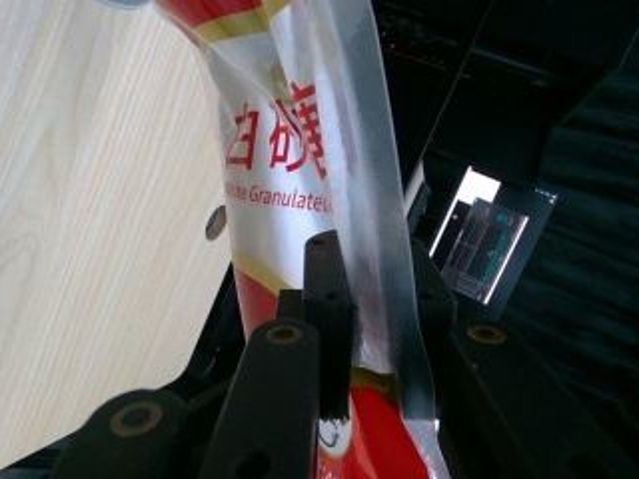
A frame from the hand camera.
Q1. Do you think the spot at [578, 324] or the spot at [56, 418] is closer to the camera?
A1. It's the spot at [56, 418].

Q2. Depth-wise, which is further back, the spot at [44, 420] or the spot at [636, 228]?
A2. Farther: the spot at [636, 228]

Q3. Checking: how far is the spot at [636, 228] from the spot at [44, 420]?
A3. approx 6.5 feet

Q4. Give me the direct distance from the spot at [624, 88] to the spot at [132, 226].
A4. About 6.4 feet apart.

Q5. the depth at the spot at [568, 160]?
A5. 5.6 feet, roughly.

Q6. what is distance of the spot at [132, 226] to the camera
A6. It's roughly 1.3 feet from the lens.

